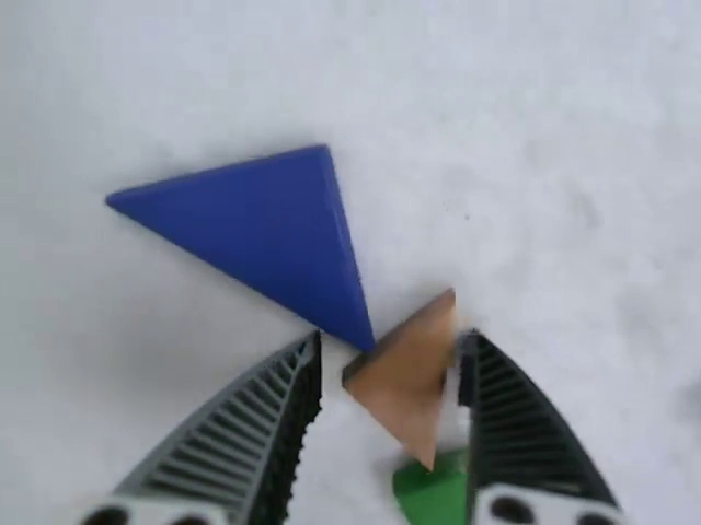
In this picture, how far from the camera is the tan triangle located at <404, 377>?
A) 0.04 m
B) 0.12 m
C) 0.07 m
B
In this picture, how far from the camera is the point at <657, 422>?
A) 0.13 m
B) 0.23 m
A
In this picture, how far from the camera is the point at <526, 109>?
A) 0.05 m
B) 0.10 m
B
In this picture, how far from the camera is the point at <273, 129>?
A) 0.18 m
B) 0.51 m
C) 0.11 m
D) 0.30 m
C
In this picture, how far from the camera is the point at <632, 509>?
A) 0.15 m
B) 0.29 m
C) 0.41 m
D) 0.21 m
A
